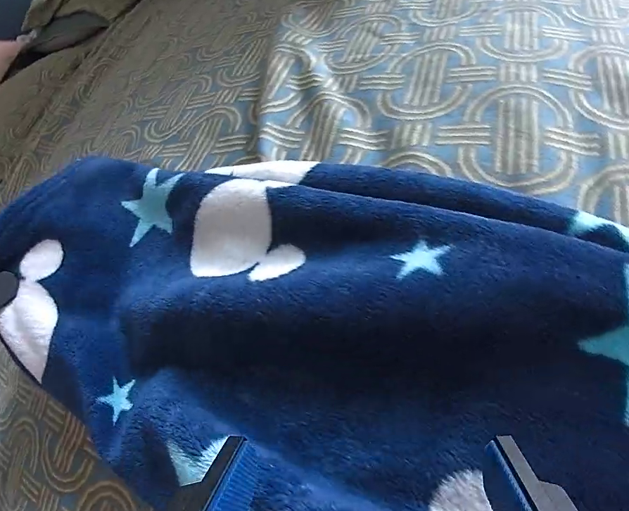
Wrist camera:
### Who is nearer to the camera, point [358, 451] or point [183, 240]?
point [358, 451]

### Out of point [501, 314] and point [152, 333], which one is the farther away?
point [152, 333]

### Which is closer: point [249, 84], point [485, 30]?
point [485, 30]

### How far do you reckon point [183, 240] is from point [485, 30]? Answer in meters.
0.256

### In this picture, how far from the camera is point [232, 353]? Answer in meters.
0.179

